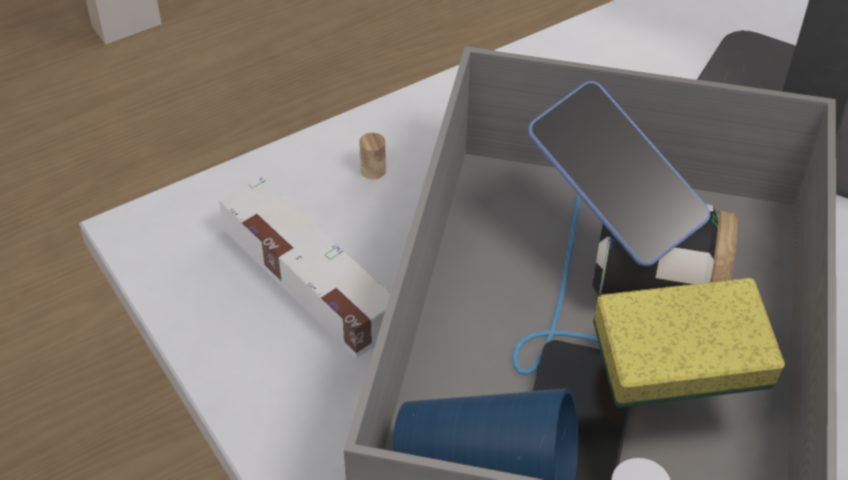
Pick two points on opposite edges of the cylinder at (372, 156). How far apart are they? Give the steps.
True size: about 4.2 cm
Endpoints: (372, 132), (372, 179)
Size in pixels = 179 - 132 = 47 px
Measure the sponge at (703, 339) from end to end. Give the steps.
True size: about 11.8 cm
Endpoints: (601, 352), (772, 331)
Size in pixels = sqrt((772 - 601)^2 + (352 - 331)^2) = 172 px
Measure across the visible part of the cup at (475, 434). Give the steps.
True size: about 13.3 cm
Endpoints: (393, 434), (577, 434)
Size in pixels = 577 - 393 = 184 px
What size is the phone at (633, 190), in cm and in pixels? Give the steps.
True size: about 14.3 cm
Endpoints: (558, 102), (679, 243)
Size in pixels = sqrt((679 - 558)^2 + (243 - 102)^2) = 186 px
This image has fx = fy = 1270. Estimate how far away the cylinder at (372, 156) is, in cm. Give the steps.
Distance = focal length * true size / size in pixels = 1270 * 4.2 / 47 = 113.5 cm
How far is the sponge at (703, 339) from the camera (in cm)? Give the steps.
Distance = focal length * true size / size in pixels = 1270 * 11.8 / 172 = 87.1 cm
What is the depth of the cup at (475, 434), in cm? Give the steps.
Distance = focal length * true size / size in pixels = 1270 * 13.3 / 184 = 91.8 cm
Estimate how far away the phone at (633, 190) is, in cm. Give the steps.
Distance = focal length * true size / size in pixels = 1270 * 14.3 / 186 = 97.6 cm
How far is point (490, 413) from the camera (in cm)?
85.2
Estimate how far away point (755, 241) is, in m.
1.066
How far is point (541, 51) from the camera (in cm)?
123.3
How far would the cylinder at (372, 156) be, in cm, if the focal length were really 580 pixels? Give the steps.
Distance = focal length * true size / size in pixels = 580 * 4.2 / 47 = 51.8 cm
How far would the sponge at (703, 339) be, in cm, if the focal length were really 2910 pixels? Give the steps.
Distance = focal length * true size / size in pixels = 2910 * 11.8 / 172 = 199.6 cm
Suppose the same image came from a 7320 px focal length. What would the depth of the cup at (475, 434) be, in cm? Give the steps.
Distance = focal length * true size / size in pixels = 7320 * 13.3 / 184 = 529.1 cm
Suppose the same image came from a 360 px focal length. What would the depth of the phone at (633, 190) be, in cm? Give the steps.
Distance = focal length * true size / size in pixels = 360 * 14.3 / 186 = 27.7 cm
